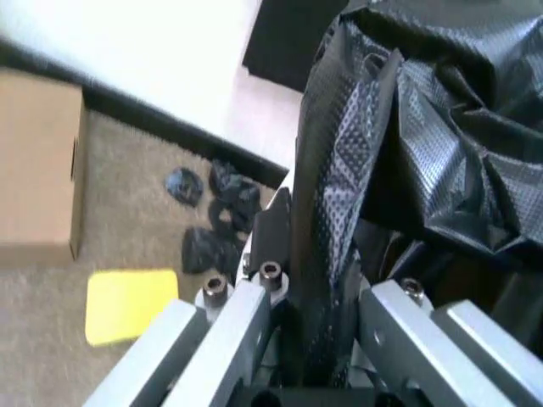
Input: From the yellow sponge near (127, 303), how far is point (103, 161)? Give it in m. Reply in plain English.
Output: My estimate is 0.188 metres.
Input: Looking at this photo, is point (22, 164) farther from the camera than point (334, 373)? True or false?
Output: true
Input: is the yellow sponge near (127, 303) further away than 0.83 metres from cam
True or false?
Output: false
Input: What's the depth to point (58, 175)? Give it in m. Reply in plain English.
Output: Its depth is about 0.349 metres.
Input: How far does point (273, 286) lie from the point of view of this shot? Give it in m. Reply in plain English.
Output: About 0.093 metres.
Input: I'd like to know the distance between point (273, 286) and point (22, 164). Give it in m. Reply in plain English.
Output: roughly 0.392 metres
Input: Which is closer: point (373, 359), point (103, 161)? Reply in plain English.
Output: Point (373, 359) sits closer.
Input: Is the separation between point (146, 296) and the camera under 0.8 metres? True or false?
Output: true
